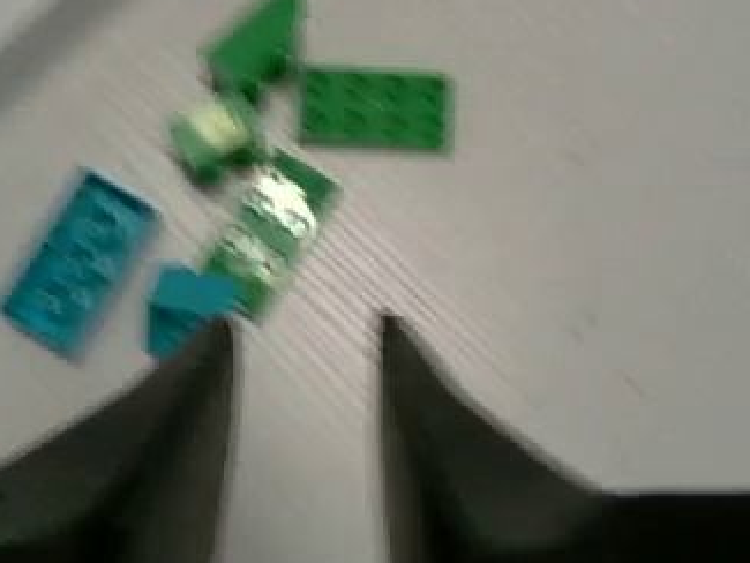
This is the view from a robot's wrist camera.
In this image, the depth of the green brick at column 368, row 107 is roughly 37.2 cm.
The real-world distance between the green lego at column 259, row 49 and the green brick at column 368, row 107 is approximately 5.0 cm.
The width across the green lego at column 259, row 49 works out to 3.0 cm.
